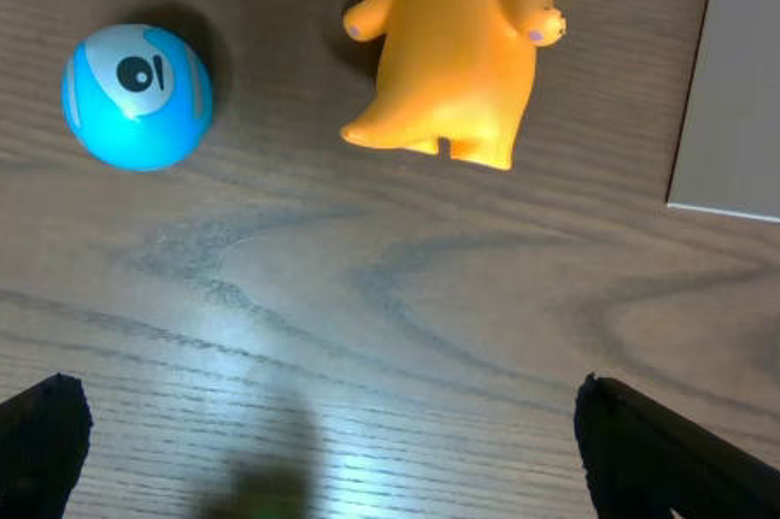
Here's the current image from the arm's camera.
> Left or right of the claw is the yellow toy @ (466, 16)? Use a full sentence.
From the hand's current position, the yellow toy @ (466, 16) is to the right.
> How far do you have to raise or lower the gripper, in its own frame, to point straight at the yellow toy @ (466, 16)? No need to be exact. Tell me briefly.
Move 5 centimeters up.
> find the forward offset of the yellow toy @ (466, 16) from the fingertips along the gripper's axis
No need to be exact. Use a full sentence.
Along where the gripper points, the separation between its tips and the yellow toy @ (466, 16) is 14 centimeters.
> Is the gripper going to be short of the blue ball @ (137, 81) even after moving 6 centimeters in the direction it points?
Yes.
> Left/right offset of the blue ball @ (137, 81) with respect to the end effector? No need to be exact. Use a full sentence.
The left/right displacement of the blue ball @ (137, 81) relative to the tool tip is 7 centimeters left.
